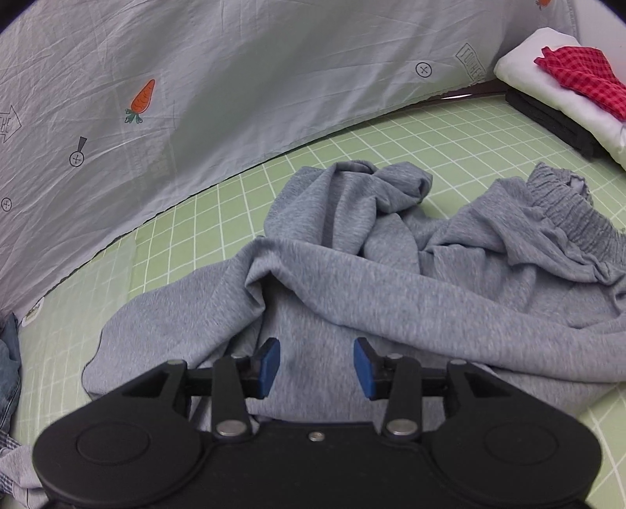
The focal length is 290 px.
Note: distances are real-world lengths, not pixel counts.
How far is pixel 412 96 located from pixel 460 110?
10.8 centimetres

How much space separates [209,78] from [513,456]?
469mm

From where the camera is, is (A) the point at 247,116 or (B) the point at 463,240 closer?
(B) the point at 463,240

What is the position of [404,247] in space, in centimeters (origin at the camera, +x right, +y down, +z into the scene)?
(6.4, -1.8, 21.4)

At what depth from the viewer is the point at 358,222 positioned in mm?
227

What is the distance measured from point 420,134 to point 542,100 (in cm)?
25.7

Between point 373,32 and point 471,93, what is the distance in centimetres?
26.7

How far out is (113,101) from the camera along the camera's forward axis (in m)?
0.295

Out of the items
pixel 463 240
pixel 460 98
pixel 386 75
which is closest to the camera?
pixel 463 240

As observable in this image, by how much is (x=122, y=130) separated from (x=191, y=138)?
11.8cm

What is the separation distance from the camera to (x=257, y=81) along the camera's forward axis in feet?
1.176

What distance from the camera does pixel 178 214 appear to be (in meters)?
0.395

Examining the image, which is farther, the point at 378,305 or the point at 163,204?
the point at 163,204

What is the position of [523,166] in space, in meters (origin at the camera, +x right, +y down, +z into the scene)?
(0.276, -0.143, 0.305)

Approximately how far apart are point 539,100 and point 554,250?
1.239 feet

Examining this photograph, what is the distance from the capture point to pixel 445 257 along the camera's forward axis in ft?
0.632

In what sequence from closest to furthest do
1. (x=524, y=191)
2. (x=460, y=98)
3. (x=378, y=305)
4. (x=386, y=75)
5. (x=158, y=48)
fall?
(x=378, y=305) < (x=524, y=191) < (x=158, y=48) < (x=386, y=75) < (x=460, y=98)

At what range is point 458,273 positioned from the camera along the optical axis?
0.188 m

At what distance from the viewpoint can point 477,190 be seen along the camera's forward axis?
292mm

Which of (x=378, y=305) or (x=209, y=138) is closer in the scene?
(x=378, y=305)

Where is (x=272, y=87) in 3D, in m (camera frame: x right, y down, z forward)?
(-0.072, -0.279, 0.374)

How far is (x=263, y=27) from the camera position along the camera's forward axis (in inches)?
11.62

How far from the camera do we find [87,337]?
0.901ft
